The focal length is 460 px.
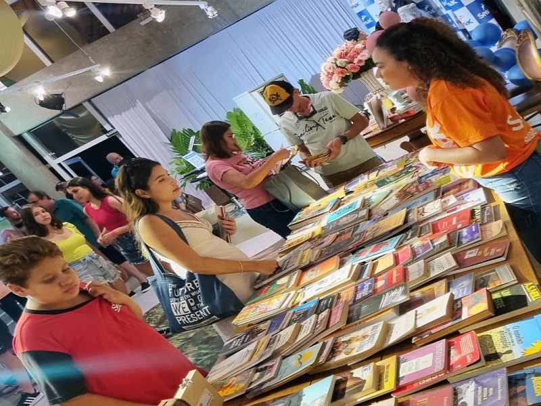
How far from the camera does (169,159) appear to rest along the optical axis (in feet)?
33.2

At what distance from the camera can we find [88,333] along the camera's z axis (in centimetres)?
149

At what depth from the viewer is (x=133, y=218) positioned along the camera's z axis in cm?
204

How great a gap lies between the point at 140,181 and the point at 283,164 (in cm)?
119

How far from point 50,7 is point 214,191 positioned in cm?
416

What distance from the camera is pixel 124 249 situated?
5.04 meters

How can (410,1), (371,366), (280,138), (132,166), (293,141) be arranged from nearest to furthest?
1. (371,366)
2. (132,166)
3. (293,141)
4. (410,1)
5. (280,138)

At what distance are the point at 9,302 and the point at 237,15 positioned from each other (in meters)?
6.58

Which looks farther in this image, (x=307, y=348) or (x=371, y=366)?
(x=307, y=348)

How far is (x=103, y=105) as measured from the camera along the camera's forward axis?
9523mm

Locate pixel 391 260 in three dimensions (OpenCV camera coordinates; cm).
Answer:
(41, 20, 157)

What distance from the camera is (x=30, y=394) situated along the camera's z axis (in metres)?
4.65

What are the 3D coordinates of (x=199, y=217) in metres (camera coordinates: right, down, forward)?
(-0.35, 0.07, 2.29)

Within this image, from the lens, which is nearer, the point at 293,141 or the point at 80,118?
the point at 293,141

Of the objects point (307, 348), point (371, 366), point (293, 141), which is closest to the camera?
point (371, 366)

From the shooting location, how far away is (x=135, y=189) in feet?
6.57

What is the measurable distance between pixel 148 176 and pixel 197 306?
2.00 feet

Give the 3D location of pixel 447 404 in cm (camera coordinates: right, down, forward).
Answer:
(35, 39, 90)

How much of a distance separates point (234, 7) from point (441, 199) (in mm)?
8096

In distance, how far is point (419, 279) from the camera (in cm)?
136

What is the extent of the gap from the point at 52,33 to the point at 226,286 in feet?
28.2

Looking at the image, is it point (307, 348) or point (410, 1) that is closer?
point (307, 348)

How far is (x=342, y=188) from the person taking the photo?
2.83 m
